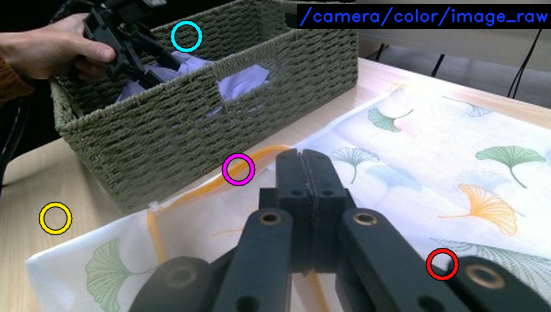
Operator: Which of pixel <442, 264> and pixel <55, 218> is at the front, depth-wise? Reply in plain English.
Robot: Should be pixel <442, 264>.
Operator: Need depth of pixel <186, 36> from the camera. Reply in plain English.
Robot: Maybe 505 mm.
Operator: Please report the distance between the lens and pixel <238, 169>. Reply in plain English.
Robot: 321 mm, roughly.
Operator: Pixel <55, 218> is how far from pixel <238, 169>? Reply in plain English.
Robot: Around 227 mm.
